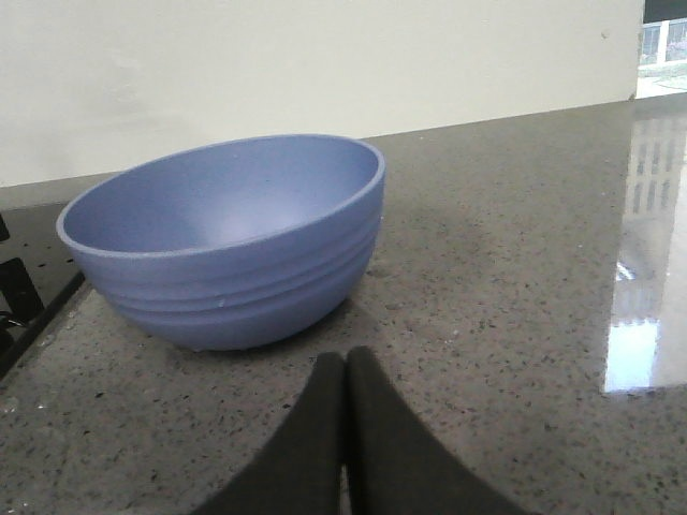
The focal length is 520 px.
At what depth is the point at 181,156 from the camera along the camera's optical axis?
309 mm

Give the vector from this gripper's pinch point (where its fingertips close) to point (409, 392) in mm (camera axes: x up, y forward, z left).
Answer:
(-26, 92, -24)

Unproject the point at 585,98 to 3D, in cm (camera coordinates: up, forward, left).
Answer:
(15.9, 56.8, -25.5)

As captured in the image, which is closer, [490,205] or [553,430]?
[553,430]

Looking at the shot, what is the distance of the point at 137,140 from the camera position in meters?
0.564

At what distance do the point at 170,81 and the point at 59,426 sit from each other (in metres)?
0.407

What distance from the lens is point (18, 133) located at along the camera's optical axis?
555 millimetres

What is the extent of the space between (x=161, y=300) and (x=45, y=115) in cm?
45.6

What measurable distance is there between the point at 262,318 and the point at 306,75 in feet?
1.278

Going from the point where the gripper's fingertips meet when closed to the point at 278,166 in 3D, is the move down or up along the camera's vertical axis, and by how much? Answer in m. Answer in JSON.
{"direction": "up", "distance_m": 0.079}

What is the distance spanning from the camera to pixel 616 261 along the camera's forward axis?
0.278 m

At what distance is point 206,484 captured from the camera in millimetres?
183

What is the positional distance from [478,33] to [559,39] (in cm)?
8.4

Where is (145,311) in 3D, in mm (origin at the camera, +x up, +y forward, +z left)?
(-25, 202, 78)

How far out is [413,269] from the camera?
11.63 inches

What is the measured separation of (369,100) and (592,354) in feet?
1.322

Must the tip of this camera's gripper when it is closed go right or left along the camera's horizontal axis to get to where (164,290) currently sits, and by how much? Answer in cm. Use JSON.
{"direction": "left", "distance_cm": 6.7}

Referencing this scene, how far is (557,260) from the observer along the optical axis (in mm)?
286

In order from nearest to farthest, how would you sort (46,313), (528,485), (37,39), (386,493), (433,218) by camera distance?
(386,493), (528,485), (46,313), (433,218), (37,39)

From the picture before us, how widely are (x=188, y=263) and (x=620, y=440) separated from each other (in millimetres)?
158

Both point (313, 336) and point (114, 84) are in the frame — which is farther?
point (114, 84)

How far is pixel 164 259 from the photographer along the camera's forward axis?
0.182 m

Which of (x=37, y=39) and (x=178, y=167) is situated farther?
(x=37, y=39)

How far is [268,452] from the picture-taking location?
76 mm

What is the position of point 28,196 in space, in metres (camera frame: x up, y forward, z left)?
(0.048, 0.518, 0.312)

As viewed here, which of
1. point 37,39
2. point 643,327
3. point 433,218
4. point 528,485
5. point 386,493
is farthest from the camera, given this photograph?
point 37,39

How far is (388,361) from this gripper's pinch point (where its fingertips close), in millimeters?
114
